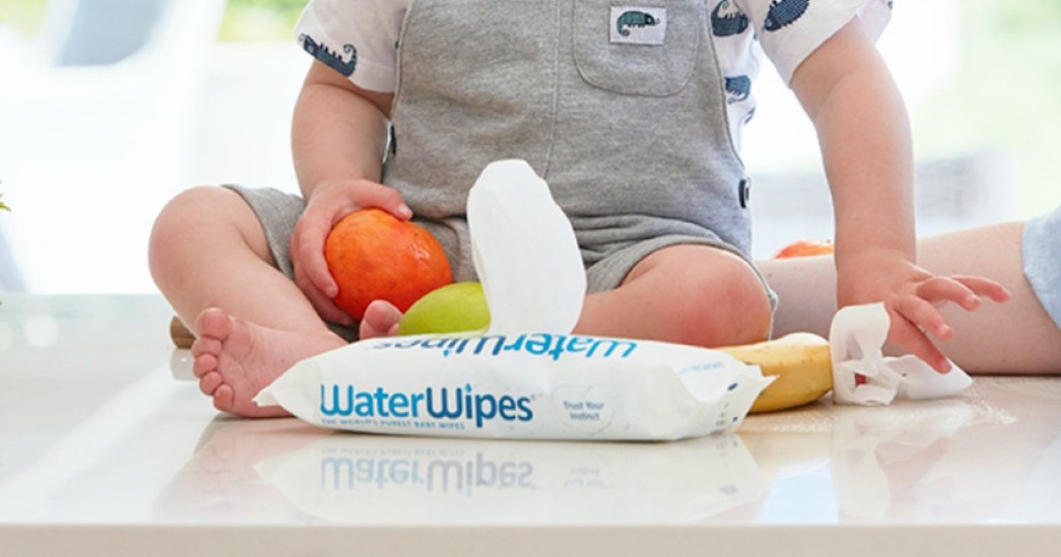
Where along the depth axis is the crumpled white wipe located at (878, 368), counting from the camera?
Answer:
Approx. 37.8 inches.
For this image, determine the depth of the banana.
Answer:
Approx. 36.7 inches.
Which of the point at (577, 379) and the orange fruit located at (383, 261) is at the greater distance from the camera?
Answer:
The orange fruit located at (383, 261).
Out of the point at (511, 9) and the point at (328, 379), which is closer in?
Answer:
The point at (328, 379).
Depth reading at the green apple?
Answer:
Approx. 36.9 inches.
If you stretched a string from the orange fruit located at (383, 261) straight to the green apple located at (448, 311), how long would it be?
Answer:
Approx. 4.3 inches.
